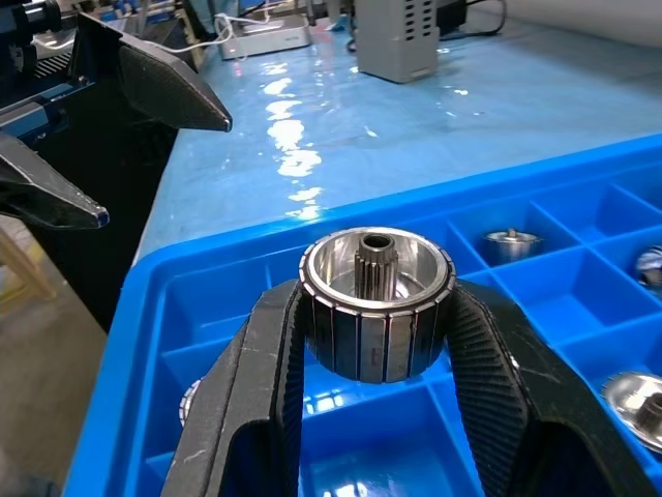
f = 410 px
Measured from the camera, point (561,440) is 57 millimeters away.
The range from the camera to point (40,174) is 116 millimeters.
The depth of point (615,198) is 244 millimeters.
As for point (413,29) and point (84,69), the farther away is point (413,29).
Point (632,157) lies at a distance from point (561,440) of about 251 millimeters.
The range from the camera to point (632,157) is 240 millimeters.
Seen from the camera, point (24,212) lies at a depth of 123 millimeters.
